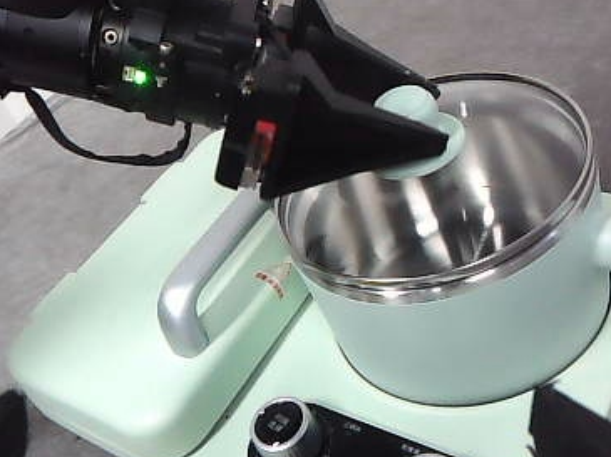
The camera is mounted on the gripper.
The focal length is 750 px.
Prompt: If you kept only the pixel columns with index above width / 2, would the lid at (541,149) still be visible?
Response: Yes

Prompt: When the lid is dragged toward the photo's centre, which side of it leads, left or right?
Response: Left

